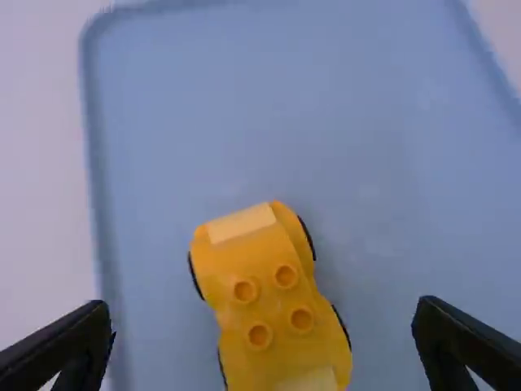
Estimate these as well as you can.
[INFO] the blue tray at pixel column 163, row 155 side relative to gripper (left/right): left
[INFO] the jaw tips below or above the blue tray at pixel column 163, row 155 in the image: below
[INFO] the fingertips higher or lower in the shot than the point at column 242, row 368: higher
